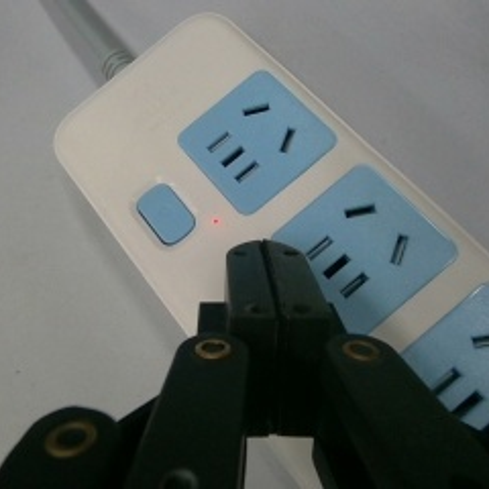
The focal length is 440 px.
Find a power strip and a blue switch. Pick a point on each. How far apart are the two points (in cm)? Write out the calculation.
Power strip: at (121, 123), depth ~ 13.7 cm
Blue switch: at (164, 212), depth ~ 12.6 cm
Difference across the image ~ 3.2 cm
Depth difference = 13.7 - 12.6 = 1.1 cm
Total distance = sqrt(difference across the image**2 + depth difference**2) = sqrt(3.2**2 + 1.1**2) = 3.4 cm
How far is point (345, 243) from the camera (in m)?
0.11
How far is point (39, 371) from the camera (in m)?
0.15
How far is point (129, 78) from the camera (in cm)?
14.1
